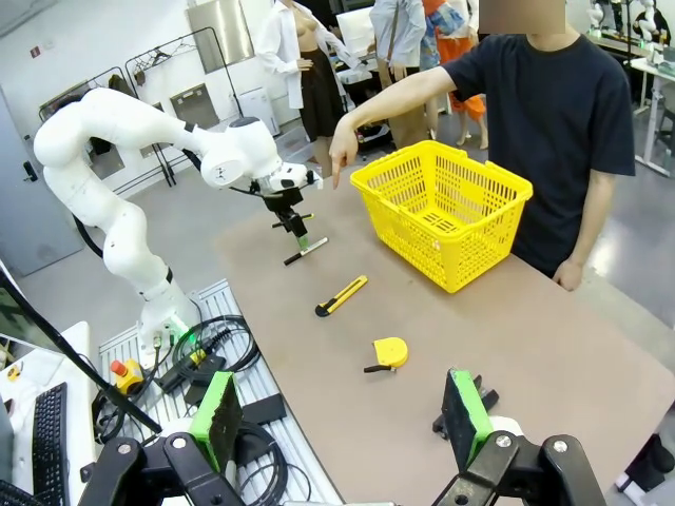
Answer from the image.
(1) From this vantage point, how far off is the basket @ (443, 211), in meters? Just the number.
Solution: 1.058
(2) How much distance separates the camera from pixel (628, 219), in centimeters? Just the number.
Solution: 183.7
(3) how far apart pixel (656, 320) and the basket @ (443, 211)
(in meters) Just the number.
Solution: 1.282
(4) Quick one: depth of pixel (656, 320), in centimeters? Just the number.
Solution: 131.2
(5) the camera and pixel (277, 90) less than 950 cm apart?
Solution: yep
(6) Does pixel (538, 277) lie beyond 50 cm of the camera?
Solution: yep
